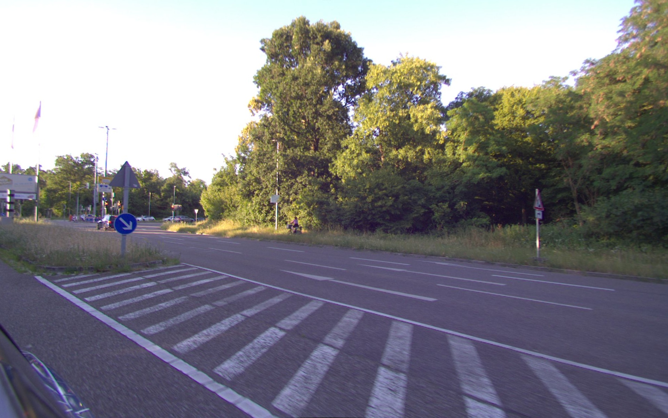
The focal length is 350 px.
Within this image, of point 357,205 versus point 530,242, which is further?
point 357,205

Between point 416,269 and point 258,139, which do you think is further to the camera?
point 258,139

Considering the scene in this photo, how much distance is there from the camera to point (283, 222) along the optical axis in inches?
1353

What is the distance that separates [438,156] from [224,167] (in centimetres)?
3587

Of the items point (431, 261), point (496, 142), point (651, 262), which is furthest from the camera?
point (496, 142)

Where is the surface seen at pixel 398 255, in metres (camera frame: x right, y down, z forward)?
(3.48, 2.32, 17.41)

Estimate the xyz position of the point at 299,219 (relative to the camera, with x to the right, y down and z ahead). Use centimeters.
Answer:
(-277, 109, 3265)

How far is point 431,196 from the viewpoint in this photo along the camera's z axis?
26071 millimetres

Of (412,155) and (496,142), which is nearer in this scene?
(496,142)

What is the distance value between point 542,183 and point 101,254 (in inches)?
1181

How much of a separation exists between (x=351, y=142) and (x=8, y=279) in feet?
82.3

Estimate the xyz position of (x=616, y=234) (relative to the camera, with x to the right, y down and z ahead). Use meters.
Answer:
(14.20, 1.27, 17.12)

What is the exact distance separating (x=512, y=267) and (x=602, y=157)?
408 inches

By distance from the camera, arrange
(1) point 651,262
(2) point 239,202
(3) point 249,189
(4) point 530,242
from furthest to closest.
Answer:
(2) point 239,202 > (3) point 249,189 > (4) point 530,242 > (1) point 651,262

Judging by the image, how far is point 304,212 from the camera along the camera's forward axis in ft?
102

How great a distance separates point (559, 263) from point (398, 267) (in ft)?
20.0

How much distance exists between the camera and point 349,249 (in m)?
19.8

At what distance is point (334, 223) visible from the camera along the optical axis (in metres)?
28.9

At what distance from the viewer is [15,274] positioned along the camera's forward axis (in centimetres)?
864

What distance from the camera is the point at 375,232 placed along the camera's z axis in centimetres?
2802

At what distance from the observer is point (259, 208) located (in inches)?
1399

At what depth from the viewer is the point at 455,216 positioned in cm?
2830

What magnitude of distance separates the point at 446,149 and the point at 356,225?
33.5 feet
